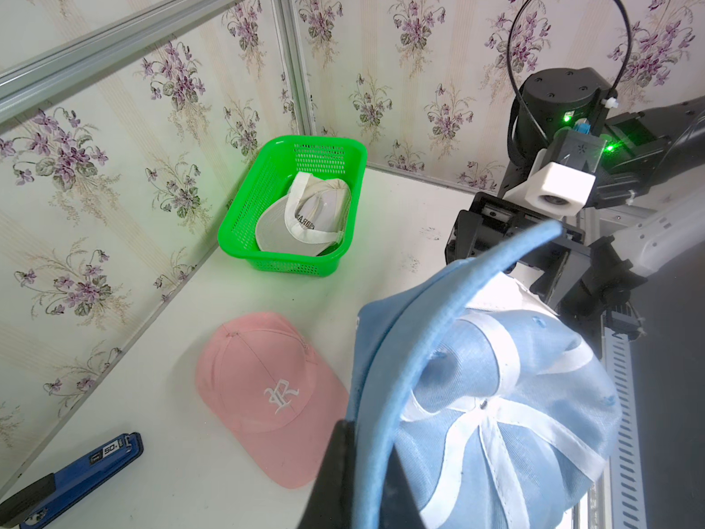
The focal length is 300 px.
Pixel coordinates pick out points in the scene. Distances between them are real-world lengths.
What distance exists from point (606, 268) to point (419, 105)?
1.796ft

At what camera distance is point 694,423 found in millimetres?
453

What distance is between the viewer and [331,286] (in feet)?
2.090

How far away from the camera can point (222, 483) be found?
0.452 metres

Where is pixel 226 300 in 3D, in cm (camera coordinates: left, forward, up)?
(25.7, 63.2, -6.9)

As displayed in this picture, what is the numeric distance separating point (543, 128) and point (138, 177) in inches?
24.74

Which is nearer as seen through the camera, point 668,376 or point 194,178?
point 668,376

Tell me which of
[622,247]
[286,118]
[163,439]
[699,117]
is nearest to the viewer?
[699,117]

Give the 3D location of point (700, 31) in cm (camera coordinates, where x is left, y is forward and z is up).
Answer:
(-59.6, 49.1, 37.3)

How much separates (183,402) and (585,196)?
0.607 metres

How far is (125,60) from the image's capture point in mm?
488

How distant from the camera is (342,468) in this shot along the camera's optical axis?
0.073 metres

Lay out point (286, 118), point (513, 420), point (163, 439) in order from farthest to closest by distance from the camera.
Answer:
point (286, 118) → point (163, 439) → point (513, 420)

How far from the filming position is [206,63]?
0.611m

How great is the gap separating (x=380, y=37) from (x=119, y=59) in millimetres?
525

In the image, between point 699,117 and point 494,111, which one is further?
point 494,111

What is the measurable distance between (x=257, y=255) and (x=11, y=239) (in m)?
0.320

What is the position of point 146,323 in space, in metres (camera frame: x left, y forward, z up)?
(0.414, 0.629, -0.112)

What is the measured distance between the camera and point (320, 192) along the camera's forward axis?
0.727 m

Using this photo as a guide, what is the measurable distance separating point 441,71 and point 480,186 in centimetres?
30.9

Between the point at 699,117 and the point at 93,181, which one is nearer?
the point at 699,117

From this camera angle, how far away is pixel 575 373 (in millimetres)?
152

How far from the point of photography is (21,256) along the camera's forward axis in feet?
1.454
